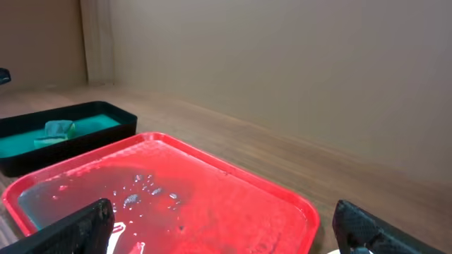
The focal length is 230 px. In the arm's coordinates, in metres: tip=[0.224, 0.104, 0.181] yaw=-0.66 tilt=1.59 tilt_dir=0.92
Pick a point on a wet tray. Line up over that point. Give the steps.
Wet tray: at (195, 207)
Where the gripper would land: below the picture
Error right in the picture ≈ -0.027 m
Error up in the picture ≈ 0.202 m
Picture right, in the arm's axes = (cos(yaw), sin(yaw)) = (cos(-0.66), sin(-0.66)) = (0.790, -0.613)
Picture up, in the arm's axes = (-sin(yaw), cos(yaw)) = (0.613, 0.790)
Move = error right × picture right + error up × picture up = -0.027 × (0.790, -0.613) + 0.202 × (0.613, 0.790) = (0.102, 0.176) m
Goal = tip + move = (0.224, 0.104) + (0.102, 0.176) = (0.326, 0.280) m
Distance to move = √(0.102² + 0.176²) = 0.203 m
Lined up before the move (within 0.02 m)? 0.203 ≥ 0.02, so no
